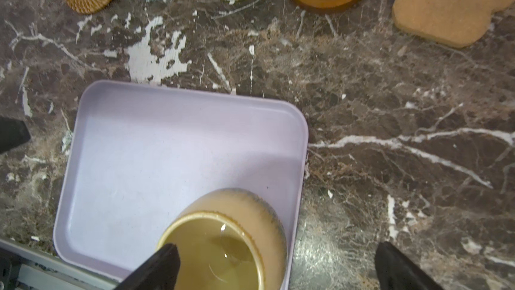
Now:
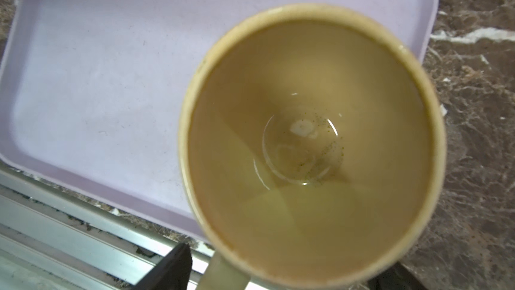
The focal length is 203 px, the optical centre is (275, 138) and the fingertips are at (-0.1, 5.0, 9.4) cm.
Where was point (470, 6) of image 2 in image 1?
[337, 123]
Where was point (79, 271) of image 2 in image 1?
out of view
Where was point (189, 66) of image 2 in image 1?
[168, 183]
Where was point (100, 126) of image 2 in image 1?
[117, 227]
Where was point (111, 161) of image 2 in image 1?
[125, 250]
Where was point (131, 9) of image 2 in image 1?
[132, 150]
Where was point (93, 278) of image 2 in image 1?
out of view
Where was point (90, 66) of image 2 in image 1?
[110, 189]
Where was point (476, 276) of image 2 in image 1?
out of view
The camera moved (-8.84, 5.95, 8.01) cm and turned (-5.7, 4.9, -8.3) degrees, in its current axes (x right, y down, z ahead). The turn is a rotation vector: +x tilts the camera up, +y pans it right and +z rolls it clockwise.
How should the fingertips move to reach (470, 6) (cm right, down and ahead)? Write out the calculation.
Same point in image 1: (337, 123)
Lens distortion: small
Without the rotation = (337, 123) rotated by (5.7, -4.9, 8.3) degrees = (322, 111)
Shift in x = 322 − 470 = -148 px
Pixels from centre = 322 − 275 = 47 px
Depth = (focal length × move right − pixels from centre × move ahead) / shift = (203 × (-8.84) − 47 × 8.01) / (-148) = (-1794.52 − 376.47) / (-148) = -2170.99 / (-148) = 14.7 cm
Right of the camera ≈ 14.2 cm
Down from the camera ≈ -9.0 cm
From the fingertips = (right, down, depth) − fingertips = (14.2, -9.0, 14.7) − (-0.1, 5.0, 9.4) = (14.3, -14.0, 5.3) cm
Between the fingers? no
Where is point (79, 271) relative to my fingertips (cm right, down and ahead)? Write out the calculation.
Same point in image 1: out of view, so can't triangulate
Depth by eye ≈ 16.9 cm
Right of the camera ≈ -16.4 cm
Down from the camera ≈ 10.4 cm
From the fingertips = (right, down, depth) − fingertips = (-16.4, 10.4, 16.9) − (-0.1, 5.0, 9.4) = (-16.3, 5.4, 7.5) cm
Between the fingers? no
